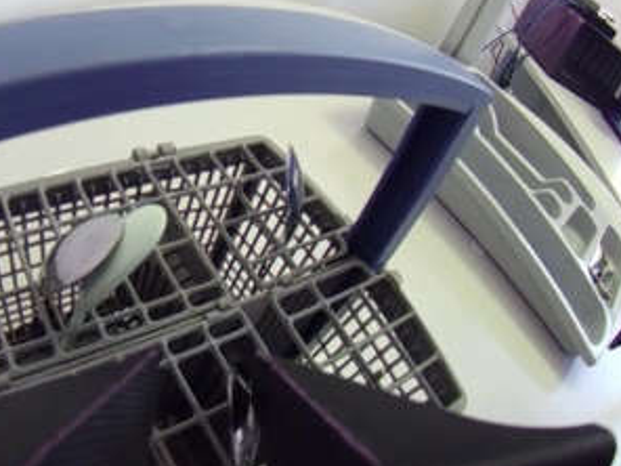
<question>Give the depth of the spoon at (105, 252) relative to the camera. [centimeters]</question>
<answer>10.6 centimeters</answer>
<question>Of the two, point (489, 26) and point (414, 189), which is closest to the camera?</question>
<answer>Point (414, 189)</answer>
<question>how much further is point (598, 422) than point (47, 204) from the cam
[centimeters]</question>
<answer>22.5 centimeters</answer>
<question>Out of point (554, 238) and point (227, 412), which is closer in?</question>
<answer>Point (227, 412)</answer>
<question>So how far is point (227, 412) from the spoon at (105, 252)? [centimeters]</question>
<answer>5.7 centimeters</answer>
<question>How far do you reckon point (414, 189) is from point (554, 238)? [centimeters]</question>
<answer>37.2 centimeters</answer>
<question>How distant is point (598, 422) from point (544, 372)? [centimeters]</question>
<answer>9.1 centimeters</answer>
